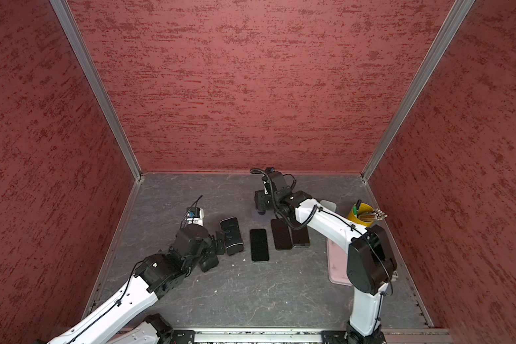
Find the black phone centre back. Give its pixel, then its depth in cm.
(229, 229), 90.5 cm
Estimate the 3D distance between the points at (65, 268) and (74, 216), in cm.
16.8
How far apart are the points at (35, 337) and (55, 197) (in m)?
0.389
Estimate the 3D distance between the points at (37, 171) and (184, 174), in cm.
63.5
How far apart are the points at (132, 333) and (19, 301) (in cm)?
29.9
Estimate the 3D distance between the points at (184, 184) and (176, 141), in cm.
21.3
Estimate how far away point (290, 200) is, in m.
0.672
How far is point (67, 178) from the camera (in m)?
0.769
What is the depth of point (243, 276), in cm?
89.8
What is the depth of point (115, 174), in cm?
106.4
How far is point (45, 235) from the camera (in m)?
0.684
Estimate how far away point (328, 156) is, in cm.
117.7
